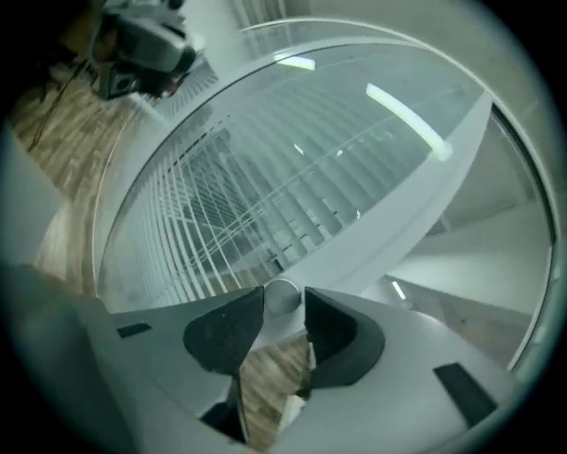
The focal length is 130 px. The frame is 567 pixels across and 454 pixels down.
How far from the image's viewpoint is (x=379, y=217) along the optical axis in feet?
0.33

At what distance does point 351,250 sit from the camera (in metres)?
0.10

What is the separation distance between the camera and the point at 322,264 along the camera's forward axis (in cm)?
10.5

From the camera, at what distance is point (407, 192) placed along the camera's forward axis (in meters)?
0.10

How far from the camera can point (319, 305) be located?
74 mm

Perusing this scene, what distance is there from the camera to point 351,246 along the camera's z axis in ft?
0.34

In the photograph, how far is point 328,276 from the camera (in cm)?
10.6

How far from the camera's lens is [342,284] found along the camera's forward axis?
0.347 ft

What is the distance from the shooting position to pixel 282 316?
9.5 centimetres
